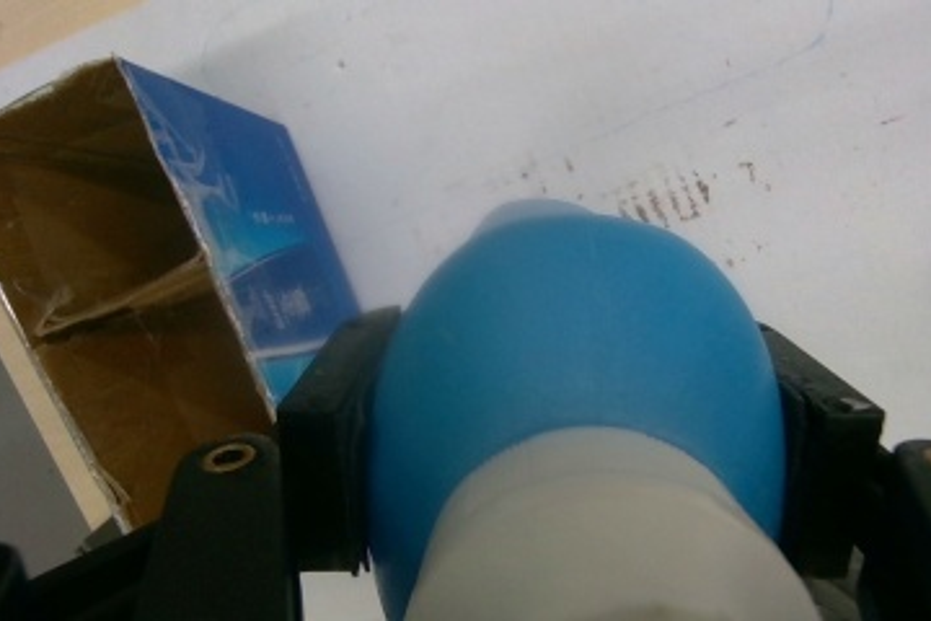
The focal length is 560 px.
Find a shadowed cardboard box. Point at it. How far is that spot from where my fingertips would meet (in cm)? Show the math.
Where the fingertips would meet: pixel (539, 348), depth ≈ 11.4 cm
Shadowed cardboard box: pixel (153, 252), depth ≈ 36.5 cm
Ahead = object depth - fingertip depth = 36.5 - 11.4 = 25.1 cm
Right of the fingertips ≈ -23.1 cm
Down from the fingertips ≈ -4.6 cm
Distance = √(ahead² + right² + down²) = √(25.1² + (-23.1)² + (-4.6)²) = 34.4 cm
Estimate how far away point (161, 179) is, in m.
0.395
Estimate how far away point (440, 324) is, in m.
0.079
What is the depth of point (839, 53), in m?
0.374
